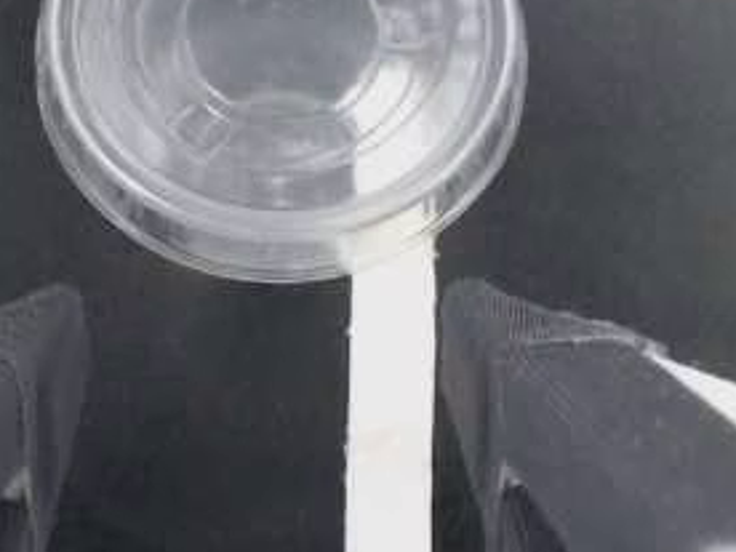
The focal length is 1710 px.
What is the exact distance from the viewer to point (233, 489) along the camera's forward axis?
175 millimetres

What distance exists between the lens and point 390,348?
180 mm

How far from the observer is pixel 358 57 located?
0.521 feet

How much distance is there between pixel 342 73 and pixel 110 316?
40 mm

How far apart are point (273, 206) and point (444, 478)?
0.039 meters

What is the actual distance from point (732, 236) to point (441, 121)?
0.045 meters

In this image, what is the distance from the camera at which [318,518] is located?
17.5 centimetres

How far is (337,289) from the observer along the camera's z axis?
18.2 cm

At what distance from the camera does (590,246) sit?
0.609ft

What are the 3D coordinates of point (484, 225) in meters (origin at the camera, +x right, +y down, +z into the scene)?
(0.013, -0.006, 0.186)

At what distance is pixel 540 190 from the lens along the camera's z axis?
0.187 metres

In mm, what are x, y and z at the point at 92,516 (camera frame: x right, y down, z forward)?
(-28, 25, 173)

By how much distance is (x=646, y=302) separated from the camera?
184mm

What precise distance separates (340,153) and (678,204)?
0.159 ft

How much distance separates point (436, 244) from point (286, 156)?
34mm

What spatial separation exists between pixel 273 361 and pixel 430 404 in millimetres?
17

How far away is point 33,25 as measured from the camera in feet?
0.624

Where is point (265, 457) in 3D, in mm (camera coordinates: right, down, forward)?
(-11, 19, 176)
